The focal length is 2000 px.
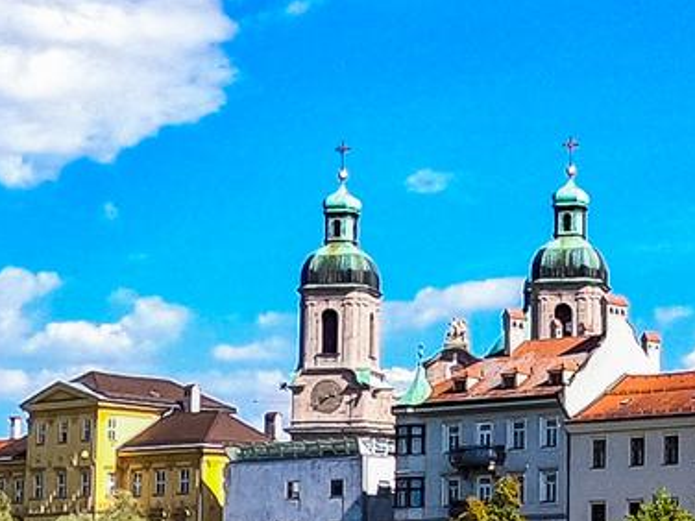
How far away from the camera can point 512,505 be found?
68.1 metres

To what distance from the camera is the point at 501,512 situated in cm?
6715

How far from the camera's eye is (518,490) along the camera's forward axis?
6963 centimetres

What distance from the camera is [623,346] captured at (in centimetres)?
7516

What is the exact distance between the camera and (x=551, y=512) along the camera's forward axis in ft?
229

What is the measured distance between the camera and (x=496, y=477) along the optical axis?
72200 mm

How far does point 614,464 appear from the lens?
68.1 metres
